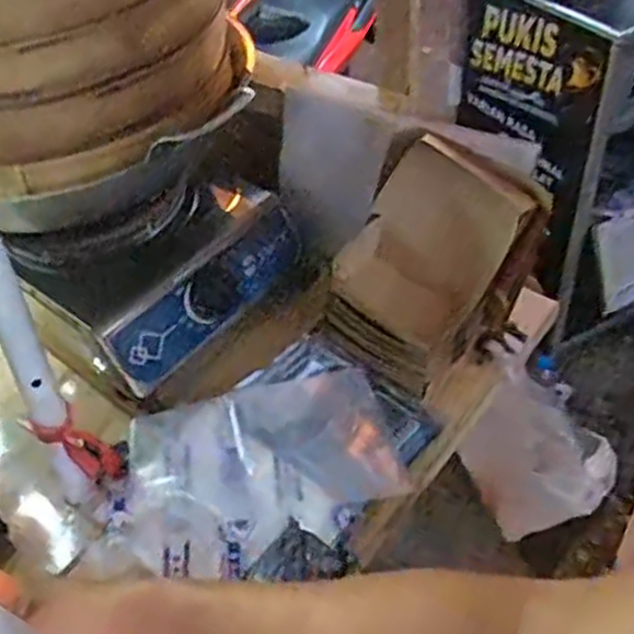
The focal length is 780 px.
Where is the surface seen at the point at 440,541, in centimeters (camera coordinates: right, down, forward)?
(24.4, 44.8, 161.6)

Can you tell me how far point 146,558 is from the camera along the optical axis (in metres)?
0.679

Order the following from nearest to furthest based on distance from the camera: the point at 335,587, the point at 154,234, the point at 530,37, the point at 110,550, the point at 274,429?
the point at 335,587 < the point at 110,550 < the point at 274,429 < the point at 154,234 < the point at 530,37

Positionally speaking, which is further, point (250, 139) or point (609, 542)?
point (609, 542)

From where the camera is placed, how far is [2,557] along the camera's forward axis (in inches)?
27.88

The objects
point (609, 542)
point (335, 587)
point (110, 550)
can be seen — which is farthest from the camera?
point (609, 542)

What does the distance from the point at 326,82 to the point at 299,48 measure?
1.725m

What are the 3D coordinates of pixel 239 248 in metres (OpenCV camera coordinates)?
(-0.086, -0.076, 0.853)

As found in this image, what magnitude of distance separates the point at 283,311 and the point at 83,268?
22.5cm

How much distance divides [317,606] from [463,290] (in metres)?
0.427

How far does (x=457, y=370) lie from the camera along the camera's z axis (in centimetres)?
81.1

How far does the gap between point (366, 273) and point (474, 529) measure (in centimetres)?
89.9

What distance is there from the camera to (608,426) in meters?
1.880

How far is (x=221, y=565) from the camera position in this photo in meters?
0.675

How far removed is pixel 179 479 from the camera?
70.3 cm

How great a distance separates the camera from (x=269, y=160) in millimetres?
920

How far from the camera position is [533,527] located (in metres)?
0.943

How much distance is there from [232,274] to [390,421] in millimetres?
228

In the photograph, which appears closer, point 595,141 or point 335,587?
point 335,587

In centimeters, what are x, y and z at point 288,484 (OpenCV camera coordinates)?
(-2.7, 15.0, 71.1)

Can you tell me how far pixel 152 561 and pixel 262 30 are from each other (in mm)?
1290

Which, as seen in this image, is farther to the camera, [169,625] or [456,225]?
[456,225]

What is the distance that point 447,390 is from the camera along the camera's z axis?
810 millimetres
